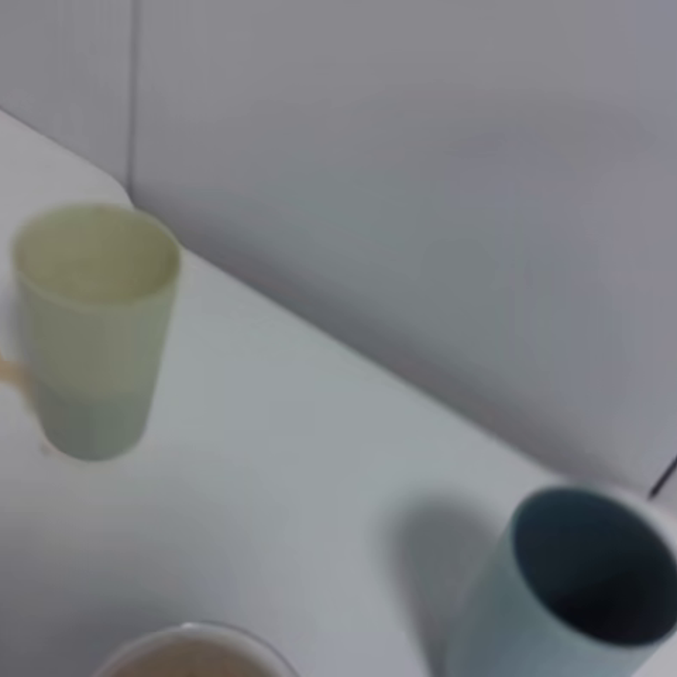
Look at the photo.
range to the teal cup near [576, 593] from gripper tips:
25.1 cm
